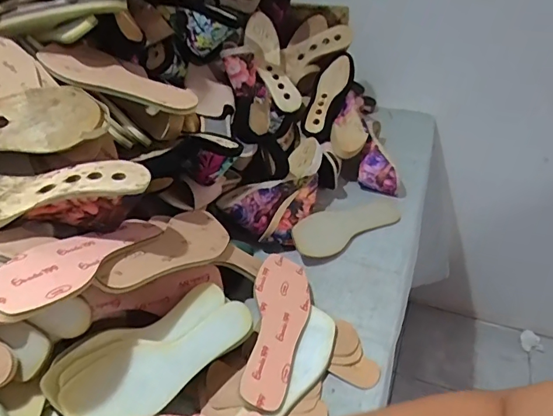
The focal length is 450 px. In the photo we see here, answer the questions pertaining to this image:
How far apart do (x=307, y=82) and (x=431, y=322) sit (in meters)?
1.037

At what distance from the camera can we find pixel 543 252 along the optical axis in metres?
1.601

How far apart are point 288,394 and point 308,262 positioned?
0.252 m

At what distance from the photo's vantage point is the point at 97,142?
577mm

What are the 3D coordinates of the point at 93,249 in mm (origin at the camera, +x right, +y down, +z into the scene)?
(-215, 48, 528)

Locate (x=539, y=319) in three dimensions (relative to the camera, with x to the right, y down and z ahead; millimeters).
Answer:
(1036, 438, 1776)

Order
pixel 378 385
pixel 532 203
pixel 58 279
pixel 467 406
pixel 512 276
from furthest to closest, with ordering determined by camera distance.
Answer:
1. pixel 512 276
2. pixel 532 203
3. pixel 378 385
4. pixel 58 279
5. pixel 467 406

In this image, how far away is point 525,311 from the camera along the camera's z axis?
69.03 inches

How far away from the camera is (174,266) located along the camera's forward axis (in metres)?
0.585

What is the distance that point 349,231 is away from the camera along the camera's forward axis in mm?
823

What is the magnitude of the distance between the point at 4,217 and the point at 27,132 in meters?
0.125

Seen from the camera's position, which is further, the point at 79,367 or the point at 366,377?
the point at 366,377

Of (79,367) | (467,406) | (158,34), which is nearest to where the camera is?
(467,406)

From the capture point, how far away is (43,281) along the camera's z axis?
0.452 meters

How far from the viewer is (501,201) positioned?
1.429m

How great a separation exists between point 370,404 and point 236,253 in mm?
287

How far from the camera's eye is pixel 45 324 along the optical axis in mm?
536

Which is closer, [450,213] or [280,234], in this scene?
[280,234]

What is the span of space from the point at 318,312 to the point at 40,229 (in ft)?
1.294

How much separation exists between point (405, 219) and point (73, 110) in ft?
2.019

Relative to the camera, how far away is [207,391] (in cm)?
59.3

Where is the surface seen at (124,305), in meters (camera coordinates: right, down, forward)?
(-0.204, 0.131, 0.606)

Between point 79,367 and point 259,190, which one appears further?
point 259,190
